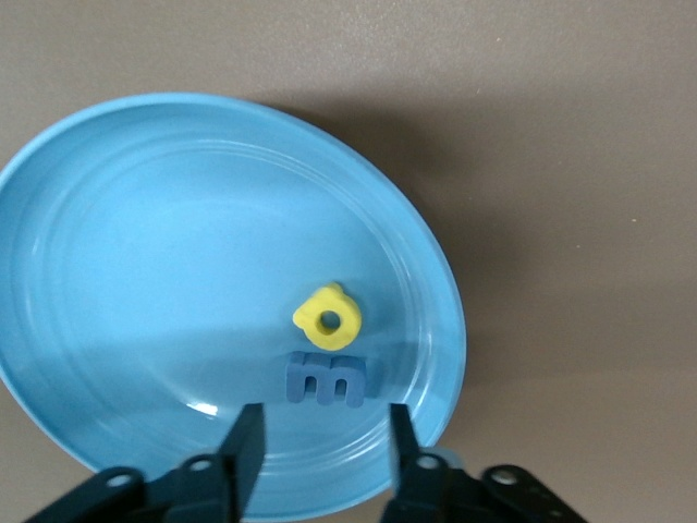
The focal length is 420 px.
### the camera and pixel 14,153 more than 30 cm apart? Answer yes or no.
no

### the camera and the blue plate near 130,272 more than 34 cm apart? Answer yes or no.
no

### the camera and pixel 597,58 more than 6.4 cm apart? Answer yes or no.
yes

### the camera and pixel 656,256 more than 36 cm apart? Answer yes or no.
no

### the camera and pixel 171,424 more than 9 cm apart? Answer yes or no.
yes

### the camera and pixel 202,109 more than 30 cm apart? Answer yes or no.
no

